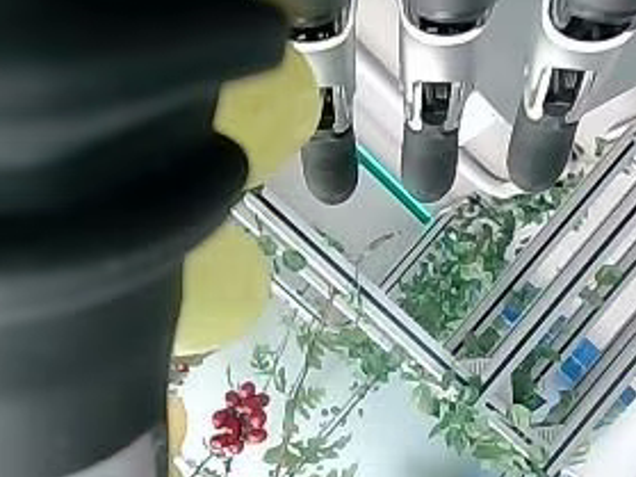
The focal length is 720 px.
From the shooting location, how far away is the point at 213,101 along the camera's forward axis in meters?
0.064

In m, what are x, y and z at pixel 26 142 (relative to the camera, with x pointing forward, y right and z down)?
(0.053, -0.020, -0.006)

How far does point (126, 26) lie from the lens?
0.178 feet

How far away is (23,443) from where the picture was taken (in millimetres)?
62

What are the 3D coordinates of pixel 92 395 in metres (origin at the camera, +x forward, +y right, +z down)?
(0.064, -0.020, 0.014)

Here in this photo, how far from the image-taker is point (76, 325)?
0.060 meters

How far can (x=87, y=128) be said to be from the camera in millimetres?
55

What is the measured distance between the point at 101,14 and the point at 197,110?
0.012 metres

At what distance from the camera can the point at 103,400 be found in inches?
2.54

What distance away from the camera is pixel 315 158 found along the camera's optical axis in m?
0.190

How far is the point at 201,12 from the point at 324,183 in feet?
0.464

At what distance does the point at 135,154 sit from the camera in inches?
2.32

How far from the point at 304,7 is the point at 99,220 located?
0.090 meters

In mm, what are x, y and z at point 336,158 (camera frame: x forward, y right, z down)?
(193, 5, -20)

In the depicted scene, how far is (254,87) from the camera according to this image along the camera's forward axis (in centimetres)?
13.4
